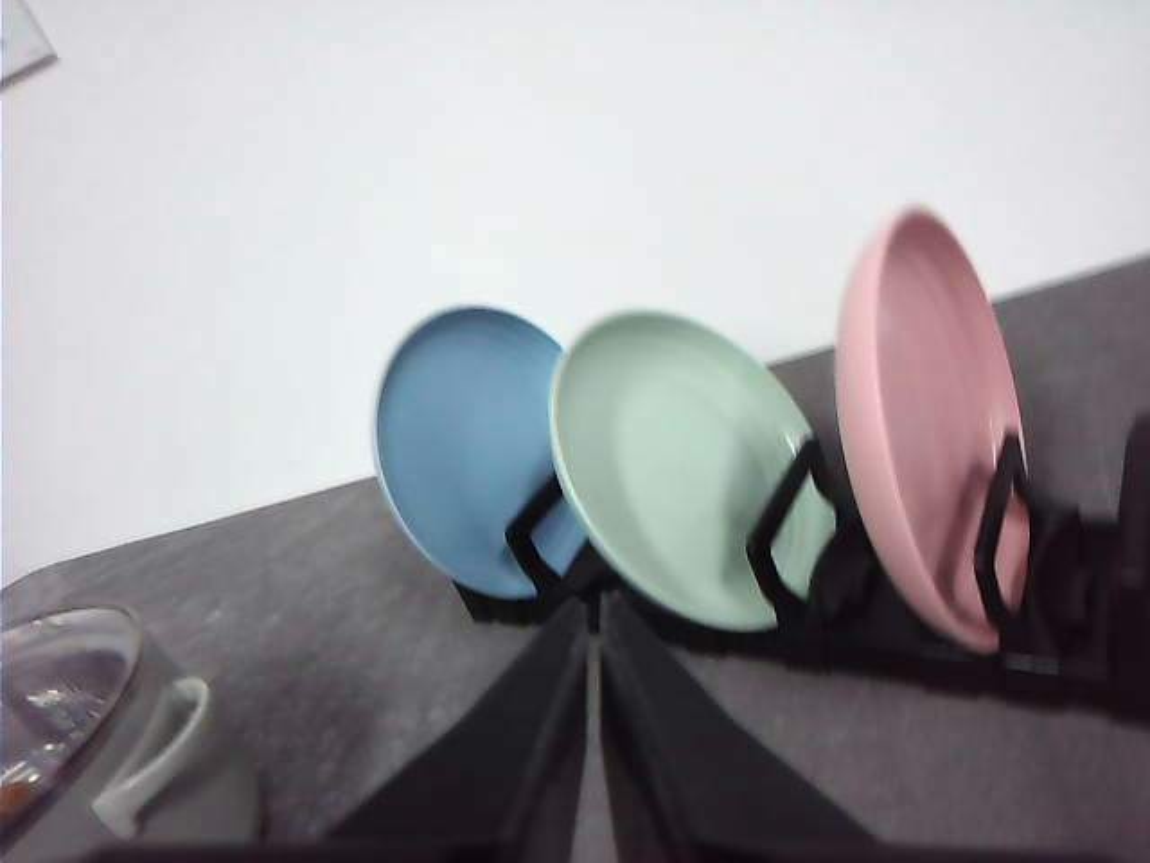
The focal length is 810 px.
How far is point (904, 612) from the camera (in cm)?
43.9
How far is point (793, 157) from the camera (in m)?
0.690
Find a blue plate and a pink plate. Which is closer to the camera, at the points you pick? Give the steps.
Blue plate: at (464, 391), depth: about 56.7 cm
Pink plate: at (924, 385), depth: about 41.5 cm
Comparison: 41.5 < 56.7
Answer: pink plate
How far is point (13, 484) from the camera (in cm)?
96.3
